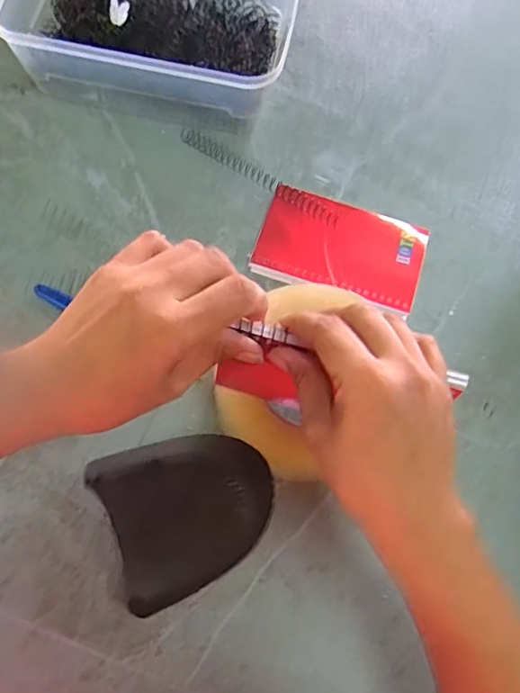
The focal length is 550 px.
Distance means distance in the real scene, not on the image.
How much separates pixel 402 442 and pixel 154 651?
22.9cm

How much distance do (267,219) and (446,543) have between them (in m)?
0.29

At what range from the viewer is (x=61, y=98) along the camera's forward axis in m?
0.49

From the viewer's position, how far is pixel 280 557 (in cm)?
37.3

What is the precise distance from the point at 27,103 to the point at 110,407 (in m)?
0.37

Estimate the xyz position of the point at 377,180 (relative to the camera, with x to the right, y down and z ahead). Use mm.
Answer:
(104, -148, 489)

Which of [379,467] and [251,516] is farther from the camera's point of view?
[251,516]

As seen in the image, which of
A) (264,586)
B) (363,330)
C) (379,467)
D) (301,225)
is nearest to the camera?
(379,467)

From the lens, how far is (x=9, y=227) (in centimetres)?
44.4

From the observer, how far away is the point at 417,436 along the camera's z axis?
240 mm

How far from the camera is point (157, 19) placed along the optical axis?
1.522 feet

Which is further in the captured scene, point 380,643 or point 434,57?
point 434,57

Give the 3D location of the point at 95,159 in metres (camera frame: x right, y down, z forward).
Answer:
(-0.141, -0.160, 0.470)

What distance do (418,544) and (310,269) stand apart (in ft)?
0.81

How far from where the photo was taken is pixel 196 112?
1.613 feet

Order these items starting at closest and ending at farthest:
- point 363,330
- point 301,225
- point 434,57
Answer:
point 363,330 < point 301,225 < point 434,57

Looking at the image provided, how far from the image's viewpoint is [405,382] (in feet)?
0.78

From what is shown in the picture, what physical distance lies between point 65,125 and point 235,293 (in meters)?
0.33

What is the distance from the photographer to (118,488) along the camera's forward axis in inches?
13.41

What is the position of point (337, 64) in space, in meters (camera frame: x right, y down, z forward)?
(0.075, -0.270, 0.526)

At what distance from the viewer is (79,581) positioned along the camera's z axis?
1.179ft

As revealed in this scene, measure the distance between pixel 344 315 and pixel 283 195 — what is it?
0.22m
